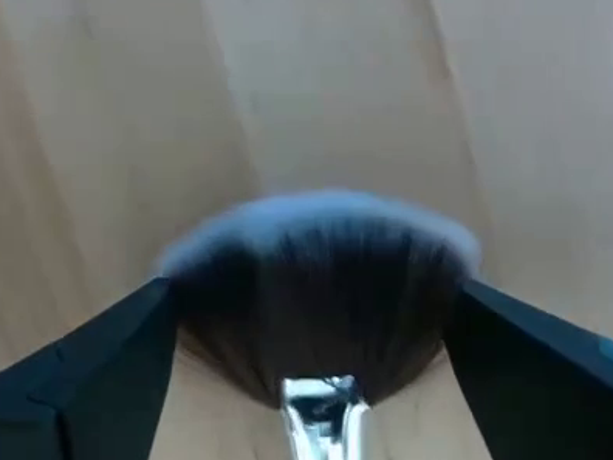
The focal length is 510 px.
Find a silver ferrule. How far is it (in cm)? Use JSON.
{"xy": [324, 408], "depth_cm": 9.6}
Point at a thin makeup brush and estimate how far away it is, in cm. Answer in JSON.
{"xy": [321, 274], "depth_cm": 9.3}
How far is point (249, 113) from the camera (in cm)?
10.5
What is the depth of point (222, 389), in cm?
10.7
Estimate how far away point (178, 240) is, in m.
0.104
